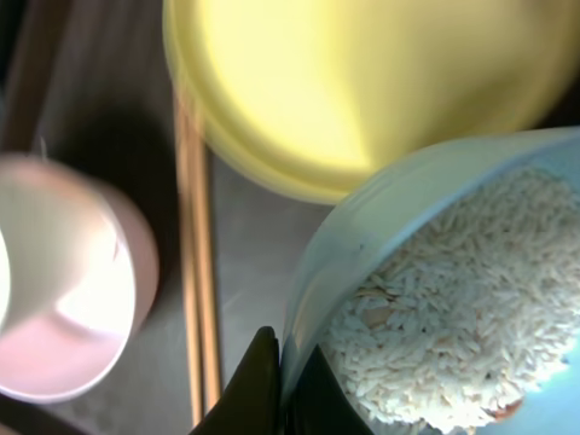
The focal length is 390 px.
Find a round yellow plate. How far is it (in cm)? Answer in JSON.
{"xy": [332, 83], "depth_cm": 19.9}
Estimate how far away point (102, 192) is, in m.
0.217
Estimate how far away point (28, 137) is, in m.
0.234
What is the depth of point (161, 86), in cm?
21.9
